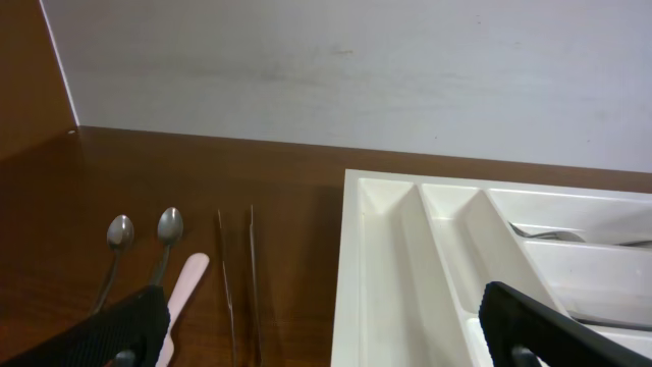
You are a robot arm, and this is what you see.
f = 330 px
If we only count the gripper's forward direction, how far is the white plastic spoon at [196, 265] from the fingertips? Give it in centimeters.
19.2 centimeters in the pointing direction.
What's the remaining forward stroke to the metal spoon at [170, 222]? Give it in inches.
About 9.6 inches, forward only.
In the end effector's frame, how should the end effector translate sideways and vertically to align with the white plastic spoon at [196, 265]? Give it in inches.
It's 5.2 inches left and 5.8 inches down.
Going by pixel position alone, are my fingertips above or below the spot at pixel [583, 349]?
In the image, the fingertips are above the spot at pixel [583, 349].
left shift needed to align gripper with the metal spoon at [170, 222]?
yes
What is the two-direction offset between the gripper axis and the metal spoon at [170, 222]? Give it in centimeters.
The gripper should go 17.7 centimeters left and 13.1 centimeters down.
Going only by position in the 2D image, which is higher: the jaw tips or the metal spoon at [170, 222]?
The metal spoon at [170, 222] is higher in the 2D image.
